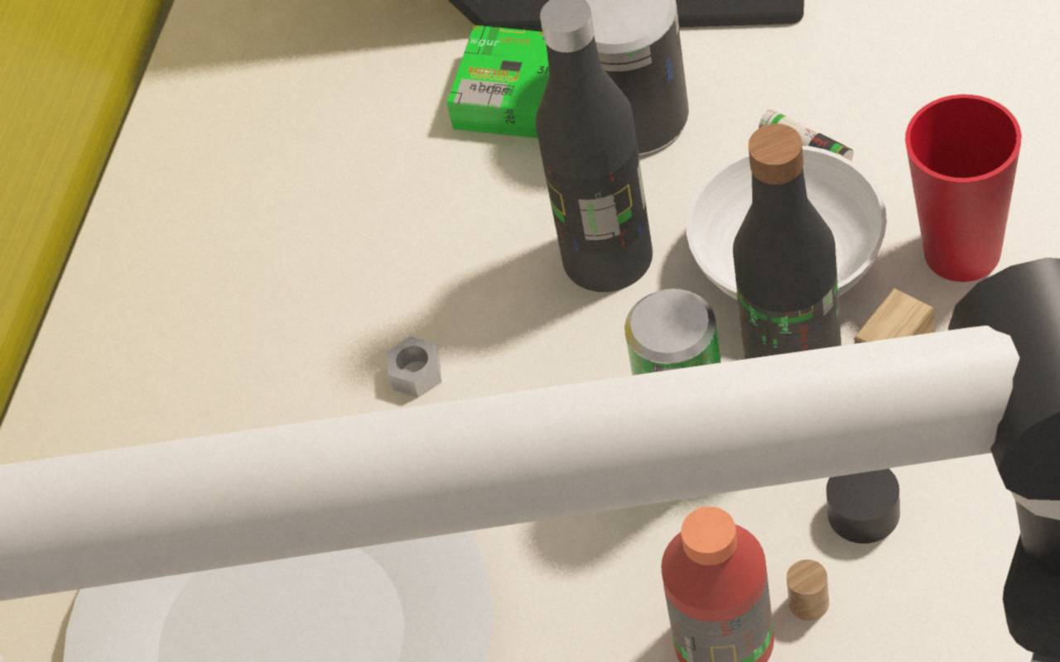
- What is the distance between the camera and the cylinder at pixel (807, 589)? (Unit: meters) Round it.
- 1.5 meters
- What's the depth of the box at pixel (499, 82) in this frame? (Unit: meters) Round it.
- 1.8 meters
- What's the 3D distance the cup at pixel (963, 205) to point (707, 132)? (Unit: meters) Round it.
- 0.2 meters
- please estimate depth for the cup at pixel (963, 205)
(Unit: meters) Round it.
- 1.6 meters
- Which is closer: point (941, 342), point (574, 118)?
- point (941, 342)
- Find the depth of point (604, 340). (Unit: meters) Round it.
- 1.7 meters
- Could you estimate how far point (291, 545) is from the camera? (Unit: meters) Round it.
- 1.1 meters
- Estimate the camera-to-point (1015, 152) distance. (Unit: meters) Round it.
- 1.6 meters
